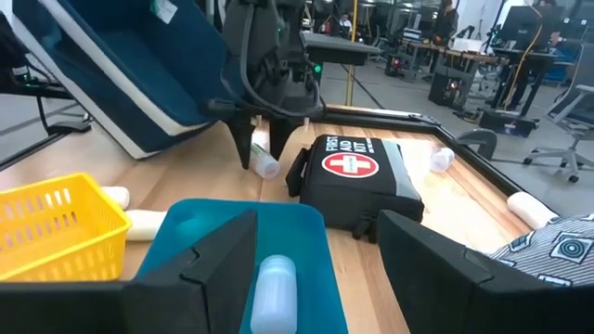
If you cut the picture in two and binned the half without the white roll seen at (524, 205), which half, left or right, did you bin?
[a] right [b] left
[b]
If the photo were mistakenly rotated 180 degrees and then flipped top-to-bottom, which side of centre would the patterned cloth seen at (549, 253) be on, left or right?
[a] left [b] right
[a]
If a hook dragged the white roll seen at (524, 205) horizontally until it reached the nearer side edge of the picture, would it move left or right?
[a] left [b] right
[b]
